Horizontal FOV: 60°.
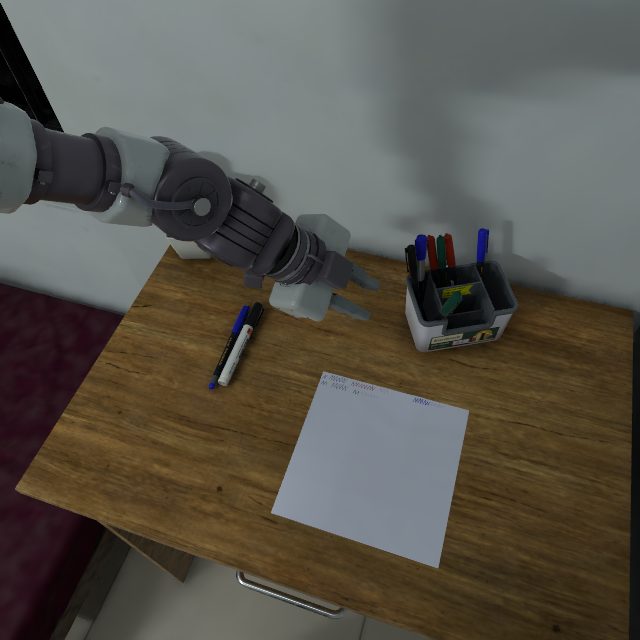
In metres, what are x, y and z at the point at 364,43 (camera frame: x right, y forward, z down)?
(0.052, 0.648, -0.322)

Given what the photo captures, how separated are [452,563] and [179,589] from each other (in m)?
0.921

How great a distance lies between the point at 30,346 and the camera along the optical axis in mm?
1354

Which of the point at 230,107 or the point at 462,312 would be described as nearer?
the point at 230,107

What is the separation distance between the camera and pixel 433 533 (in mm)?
672

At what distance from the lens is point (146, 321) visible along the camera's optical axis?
871 millimetres

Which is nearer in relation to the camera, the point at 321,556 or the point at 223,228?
the point at 223,228

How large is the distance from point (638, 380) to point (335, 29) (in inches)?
25.48

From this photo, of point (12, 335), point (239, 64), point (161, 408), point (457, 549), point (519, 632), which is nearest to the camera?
point (519, 632)

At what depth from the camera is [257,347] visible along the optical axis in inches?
32.87

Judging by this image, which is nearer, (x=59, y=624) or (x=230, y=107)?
(x=230, y=107)

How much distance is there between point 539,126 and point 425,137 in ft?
0.454

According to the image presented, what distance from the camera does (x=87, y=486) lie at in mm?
723

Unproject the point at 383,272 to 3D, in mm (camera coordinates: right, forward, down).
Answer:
(103, 908, -77)

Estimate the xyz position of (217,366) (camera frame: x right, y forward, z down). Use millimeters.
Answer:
(-148, 807, 67)

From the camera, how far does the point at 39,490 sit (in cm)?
72.3

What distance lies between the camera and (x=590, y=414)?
752 mm

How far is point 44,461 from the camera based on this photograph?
74.5 cm

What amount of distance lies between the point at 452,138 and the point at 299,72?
212 mm

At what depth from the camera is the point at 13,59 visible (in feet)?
3.362

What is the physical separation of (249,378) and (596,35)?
1.920 feet

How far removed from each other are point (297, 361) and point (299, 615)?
0.790 m

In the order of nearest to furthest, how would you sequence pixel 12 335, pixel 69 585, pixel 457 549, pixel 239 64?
1. pixel 457 549
2. pixel 239 64
3. pixel 69 585
4. pixel 12 335
